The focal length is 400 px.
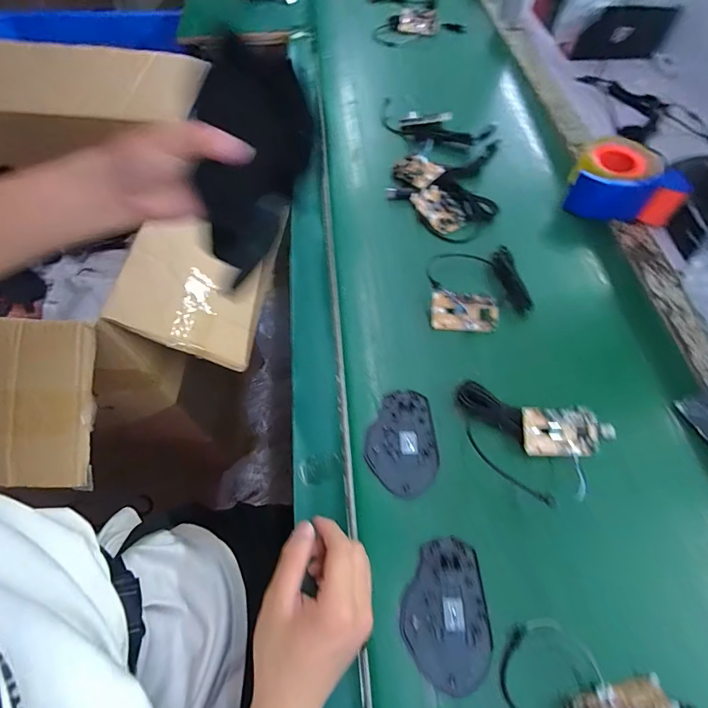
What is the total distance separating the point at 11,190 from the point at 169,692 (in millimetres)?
468

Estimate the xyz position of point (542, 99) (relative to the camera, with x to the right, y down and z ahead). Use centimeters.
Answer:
(35.5, -48.0, 76.0)

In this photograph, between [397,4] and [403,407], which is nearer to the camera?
[403,407]

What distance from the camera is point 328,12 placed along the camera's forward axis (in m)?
1.003

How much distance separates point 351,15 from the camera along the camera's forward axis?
99.1 centimetres

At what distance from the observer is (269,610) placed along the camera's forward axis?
0.965ft

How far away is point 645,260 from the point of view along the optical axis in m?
0.569

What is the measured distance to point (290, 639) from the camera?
27.9 centimetres

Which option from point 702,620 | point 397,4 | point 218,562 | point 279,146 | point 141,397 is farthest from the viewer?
point 397,4

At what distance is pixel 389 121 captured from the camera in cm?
73.5

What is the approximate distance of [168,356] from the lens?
0.586 metres

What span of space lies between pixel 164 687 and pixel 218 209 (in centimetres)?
44.3

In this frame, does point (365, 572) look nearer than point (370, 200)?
Yes

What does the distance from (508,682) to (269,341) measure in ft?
3.229

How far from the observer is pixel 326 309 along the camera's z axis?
520mm

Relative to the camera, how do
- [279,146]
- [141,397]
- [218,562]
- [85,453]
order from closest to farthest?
[279,146] < [85,453] < [218,562] < [141,397]

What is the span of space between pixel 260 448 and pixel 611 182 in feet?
3.242

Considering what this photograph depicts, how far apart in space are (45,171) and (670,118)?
970 millimetres

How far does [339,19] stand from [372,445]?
108.0 cm

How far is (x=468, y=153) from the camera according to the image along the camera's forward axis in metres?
0.673

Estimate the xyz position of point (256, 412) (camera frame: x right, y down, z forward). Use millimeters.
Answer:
(-281, 167, 1158)

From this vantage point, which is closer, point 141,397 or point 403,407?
point 403,407

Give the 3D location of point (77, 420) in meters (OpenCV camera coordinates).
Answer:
(-0.290, 0.069, 0.421)
